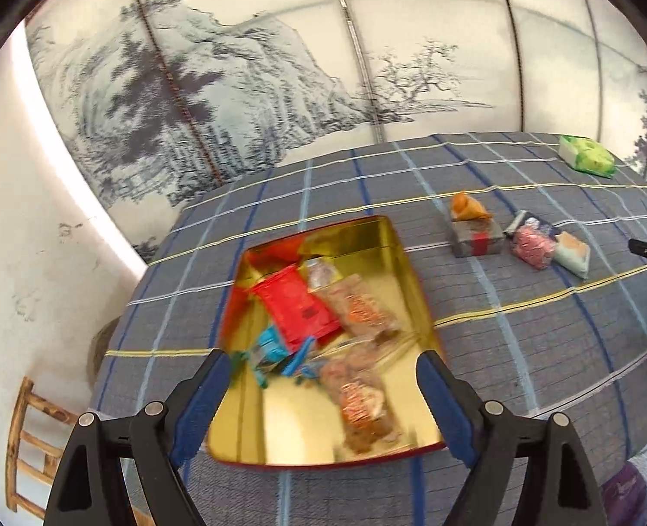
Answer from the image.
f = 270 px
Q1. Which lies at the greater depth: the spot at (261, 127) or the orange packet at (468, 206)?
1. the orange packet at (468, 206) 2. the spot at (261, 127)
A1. 2

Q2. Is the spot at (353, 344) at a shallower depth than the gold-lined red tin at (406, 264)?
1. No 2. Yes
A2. 2

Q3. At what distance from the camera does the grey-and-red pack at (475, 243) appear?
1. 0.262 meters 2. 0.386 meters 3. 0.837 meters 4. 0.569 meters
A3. 1

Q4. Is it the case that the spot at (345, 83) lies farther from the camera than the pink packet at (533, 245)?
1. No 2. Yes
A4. 2

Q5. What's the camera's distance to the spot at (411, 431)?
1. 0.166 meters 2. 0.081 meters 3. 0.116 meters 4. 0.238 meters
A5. 1

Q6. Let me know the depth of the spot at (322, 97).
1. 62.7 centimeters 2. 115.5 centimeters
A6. 1

